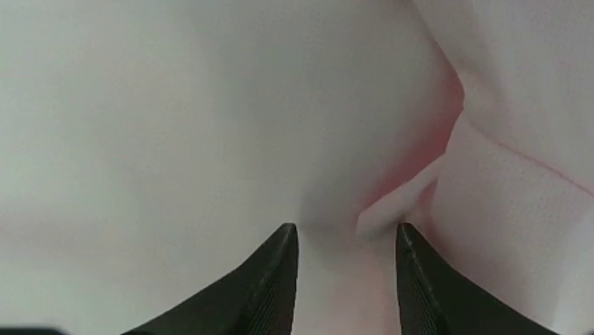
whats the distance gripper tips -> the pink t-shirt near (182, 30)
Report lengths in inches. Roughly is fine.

3 in.

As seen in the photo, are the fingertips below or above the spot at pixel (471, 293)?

Above.

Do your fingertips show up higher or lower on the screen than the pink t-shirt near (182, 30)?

Lower.

